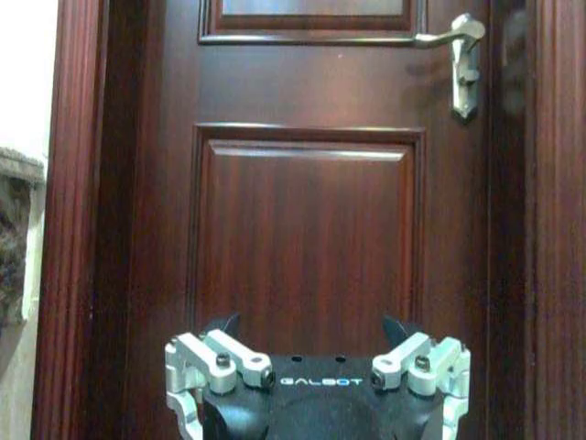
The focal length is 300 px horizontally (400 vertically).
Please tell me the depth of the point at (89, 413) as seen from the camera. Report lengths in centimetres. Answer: 49 centimeters
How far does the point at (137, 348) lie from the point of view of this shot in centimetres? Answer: 57 centimeters
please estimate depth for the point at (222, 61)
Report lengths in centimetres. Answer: 59 centimeters
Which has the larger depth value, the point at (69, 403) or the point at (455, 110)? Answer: the point at (455, 110)
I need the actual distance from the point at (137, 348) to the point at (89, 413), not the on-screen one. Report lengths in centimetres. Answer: 10 centimeters
